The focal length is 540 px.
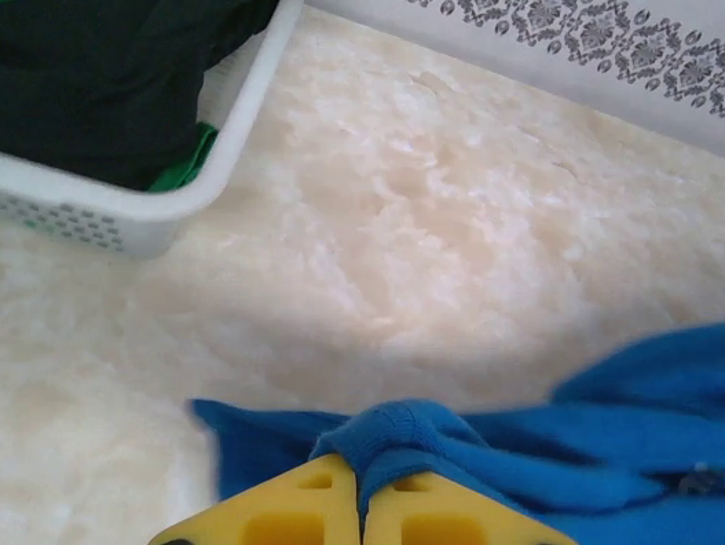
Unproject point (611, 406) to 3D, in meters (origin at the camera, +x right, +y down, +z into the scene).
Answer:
(0.134, 0.072, 0.289)

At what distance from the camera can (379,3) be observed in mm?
542

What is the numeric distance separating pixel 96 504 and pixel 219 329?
0.375 feet

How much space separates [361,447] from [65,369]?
26.1 centimetres

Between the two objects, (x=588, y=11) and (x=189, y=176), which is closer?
(x=189, y=176)

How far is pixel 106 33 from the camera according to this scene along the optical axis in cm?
28.0

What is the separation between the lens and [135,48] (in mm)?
282

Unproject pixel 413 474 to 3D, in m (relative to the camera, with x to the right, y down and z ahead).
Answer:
(0.008, 0.031, 0.082)

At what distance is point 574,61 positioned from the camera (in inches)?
22.49

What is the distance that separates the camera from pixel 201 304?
336mm

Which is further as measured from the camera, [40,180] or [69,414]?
[69,414]

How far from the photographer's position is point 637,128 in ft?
1.988

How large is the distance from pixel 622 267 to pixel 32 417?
452mm

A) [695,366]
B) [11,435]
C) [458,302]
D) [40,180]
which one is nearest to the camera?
[40,180]

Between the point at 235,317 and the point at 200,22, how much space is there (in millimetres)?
170

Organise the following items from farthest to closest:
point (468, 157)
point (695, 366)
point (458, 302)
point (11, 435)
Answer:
point (468, 157) > point (458, 302) > point (695, 366) > point (11, 435)

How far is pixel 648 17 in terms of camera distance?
1.732 ft

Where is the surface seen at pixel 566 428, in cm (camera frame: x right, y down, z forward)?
(10.6, 8.1, 27.8)

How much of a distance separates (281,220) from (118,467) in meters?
0.192

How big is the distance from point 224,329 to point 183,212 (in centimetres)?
10.7

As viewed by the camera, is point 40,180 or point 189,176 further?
point 189,176

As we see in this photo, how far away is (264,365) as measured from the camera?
1.074ft

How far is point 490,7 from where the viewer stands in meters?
0.535
